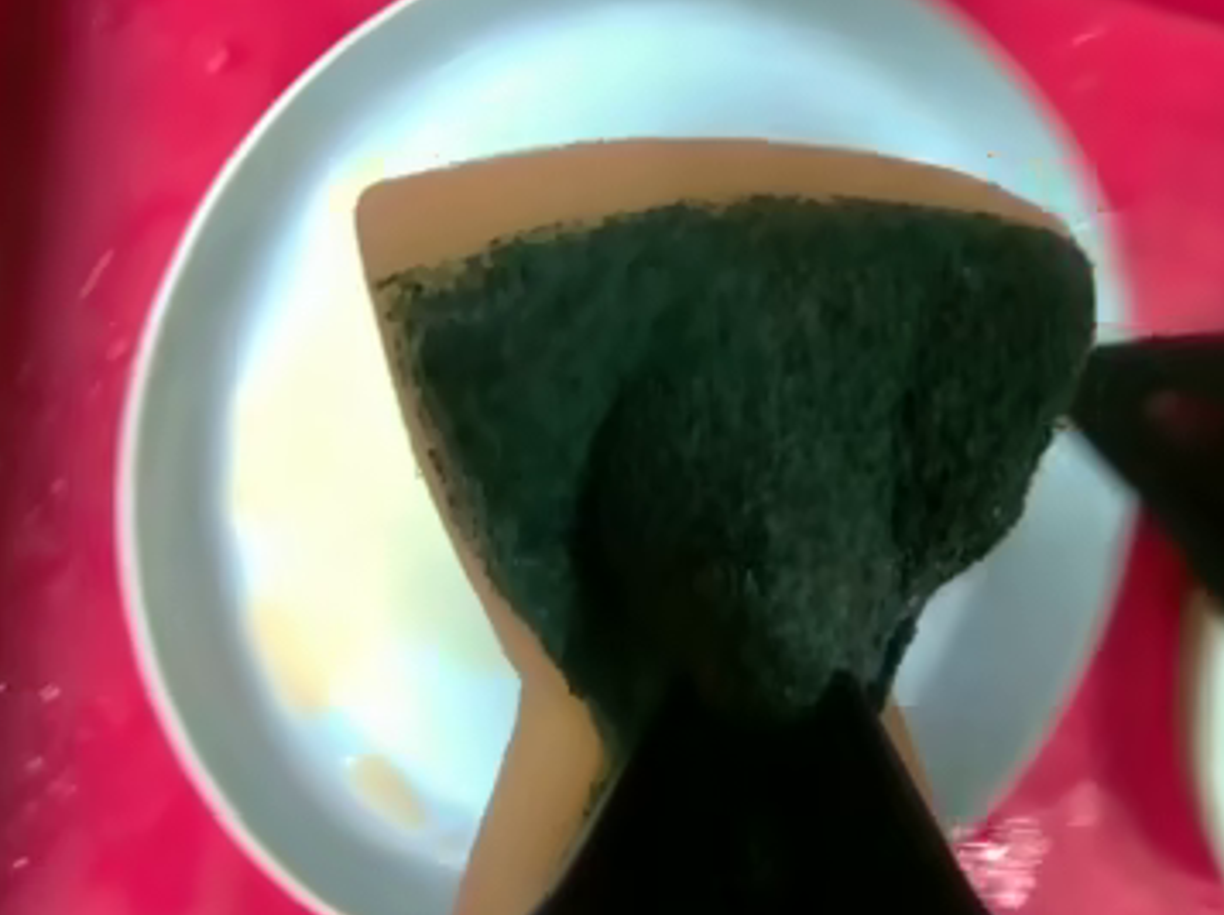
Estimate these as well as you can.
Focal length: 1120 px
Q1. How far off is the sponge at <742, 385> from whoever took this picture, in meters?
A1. about 0.085 metres

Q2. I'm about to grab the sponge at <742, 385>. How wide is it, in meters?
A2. about 0.051 metres

